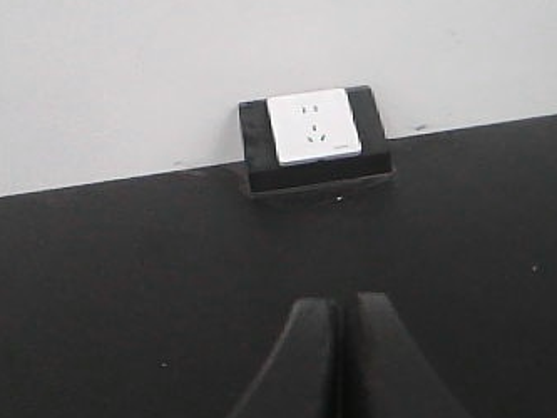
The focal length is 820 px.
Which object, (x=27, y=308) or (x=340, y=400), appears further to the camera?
(x=27, y=308)

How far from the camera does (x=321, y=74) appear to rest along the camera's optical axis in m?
0.873

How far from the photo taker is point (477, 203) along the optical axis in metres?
0.753

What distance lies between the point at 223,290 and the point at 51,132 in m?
0.308

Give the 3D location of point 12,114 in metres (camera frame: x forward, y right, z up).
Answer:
(0.853, -0.268, 0.097)

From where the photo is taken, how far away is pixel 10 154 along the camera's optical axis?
34.30 inches

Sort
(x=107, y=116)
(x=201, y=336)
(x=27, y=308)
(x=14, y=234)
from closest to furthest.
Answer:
(x=201, y=336), (x=27, y=308), (x=14, y=234), (x=107, y=116)

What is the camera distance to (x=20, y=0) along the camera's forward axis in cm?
80.2

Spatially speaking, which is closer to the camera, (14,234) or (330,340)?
(330,340)

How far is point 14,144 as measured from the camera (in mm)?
867

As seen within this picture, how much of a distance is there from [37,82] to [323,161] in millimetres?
298

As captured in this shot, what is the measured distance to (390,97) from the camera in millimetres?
895

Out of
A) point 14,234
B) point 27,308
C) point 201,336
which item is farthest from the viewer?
point 14,234

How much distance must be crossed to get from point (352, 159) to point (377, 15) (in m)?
0.160

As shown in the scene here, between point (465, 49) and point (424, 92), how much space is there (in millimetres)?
66

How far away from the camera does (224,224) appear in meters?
0.773

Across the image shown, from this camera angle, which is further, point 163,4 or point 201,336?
point 163,4

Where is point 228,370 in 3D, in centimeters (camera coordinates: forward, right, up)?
(58.1, -3.4, -11.0)

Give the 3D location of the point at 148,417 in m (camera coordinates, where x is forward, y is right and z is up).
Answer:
(0.548, -0.082, -0.132)

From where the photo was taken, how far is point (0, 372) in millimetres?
611

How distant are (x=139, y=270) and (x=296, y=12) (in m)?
0.313

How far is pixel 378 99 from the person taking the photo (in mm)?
895

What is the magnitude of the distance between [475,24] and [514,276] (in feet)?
1.125
